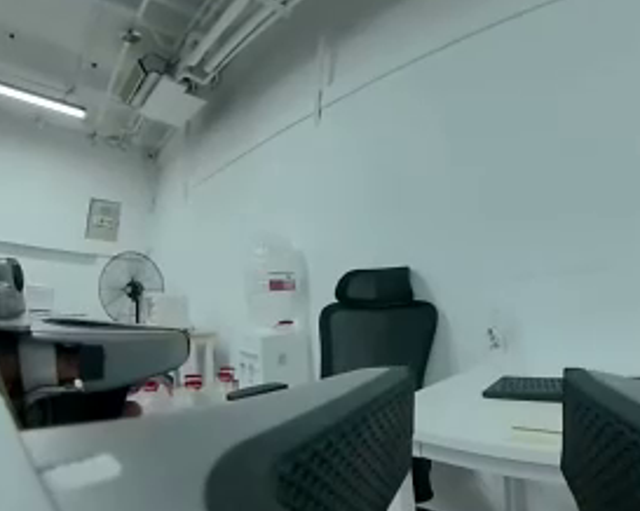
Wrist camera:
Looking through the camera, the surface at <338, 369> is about five feet away.
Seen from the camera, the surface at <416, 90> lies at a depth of five feet.
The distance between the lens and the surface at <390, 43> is six feet.
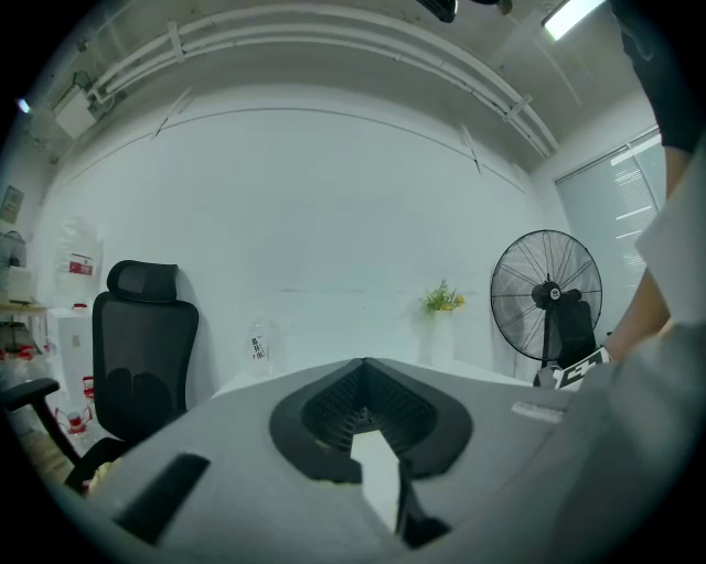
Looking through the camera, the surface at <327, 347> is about two feet away.
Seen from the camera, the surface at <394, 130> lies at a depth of three feet.
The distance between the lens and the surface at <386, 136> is three feet.
